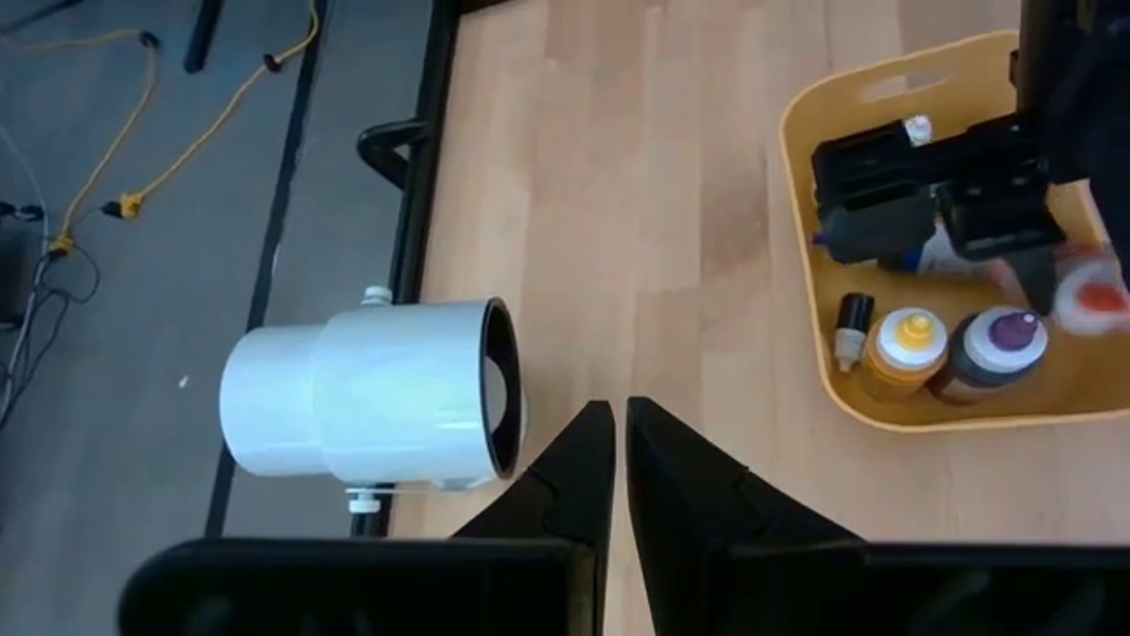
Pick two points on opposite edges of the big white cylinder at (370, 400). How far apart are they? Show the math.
Real size ≈ 9.6 cm
Endpoints: (365, 308), (375, 481)
Apparent size = √((375 - 365)² + (481 - 308)²) = 173 px
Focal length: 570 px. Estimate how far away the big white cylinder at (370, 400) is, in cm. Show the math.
Depth = focal length × real size / apparent size = 570 × 9.6 / 173 = 31.6 cm
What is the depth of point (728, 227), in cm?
40.7
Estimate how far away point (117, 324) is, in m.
1.998
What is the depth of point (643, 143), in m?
0.453
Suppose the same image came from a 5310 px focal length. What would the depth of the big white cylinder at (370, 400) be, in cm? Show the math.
Depth = focal length × real size / apparent size = 5310 × 9.6 / 173 = 294.7 cm
